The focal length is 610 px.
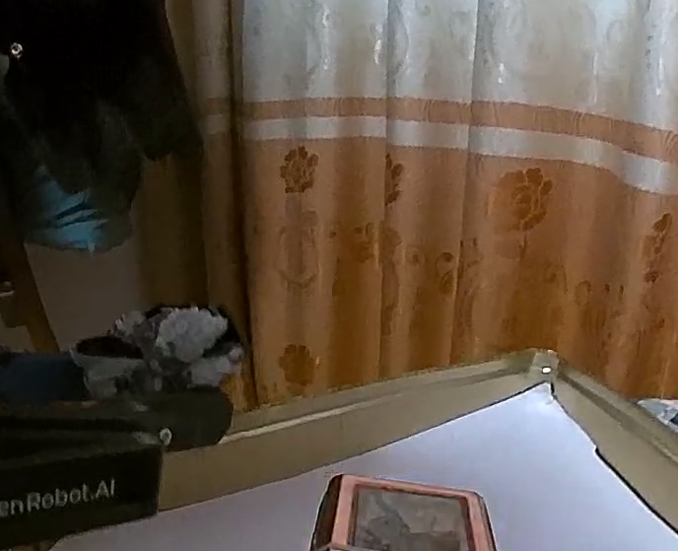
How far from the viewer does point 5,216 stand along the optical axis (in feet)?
2.531

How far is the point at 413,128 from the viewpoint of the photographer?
2.599 ft

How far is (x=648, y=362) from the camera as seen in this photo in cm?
62.4

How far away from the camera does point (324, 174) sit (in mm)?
962

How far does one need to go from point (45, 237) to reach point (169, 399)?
2.402 ft

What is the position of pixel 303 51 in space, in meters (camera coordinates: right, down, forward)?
(-0.062, -0.361, 0.921)

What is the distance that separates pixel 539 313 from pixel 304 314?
430mm

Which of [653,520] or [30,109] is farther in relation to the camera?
[30,109]

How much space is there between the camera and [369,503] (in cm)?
13.4

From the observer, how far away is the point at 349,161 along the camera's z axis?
951mm

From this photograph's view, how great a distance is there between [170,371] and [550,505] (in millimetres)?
191

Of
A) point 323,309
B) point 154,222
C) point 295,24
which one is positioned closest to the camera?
point 295,24

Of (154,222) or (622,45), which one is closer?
(622,45)

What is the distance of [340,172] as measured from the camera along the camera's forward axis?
95.8cm

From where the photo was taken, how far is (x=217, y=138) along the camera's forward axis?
109.7 centimetres

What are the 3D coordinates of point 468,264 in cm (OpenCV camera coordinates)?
(16.0, -1.6, 74.7)

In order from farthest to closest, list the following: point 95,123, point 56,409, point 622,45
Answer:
point 95,123
point 622,45
point 56,409

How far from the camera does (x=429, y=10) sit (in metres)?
0.735

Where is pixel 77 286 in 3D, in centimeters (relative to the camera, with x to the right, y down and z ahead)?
(-58.6, -0.5, 128.1)

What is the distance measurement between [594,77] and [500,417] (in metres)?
0.521

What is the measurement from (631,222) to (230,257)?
77.0 centimetres

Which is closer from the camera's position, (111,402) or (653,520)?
(111,402)

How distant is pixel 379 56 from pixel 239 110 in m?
0.282
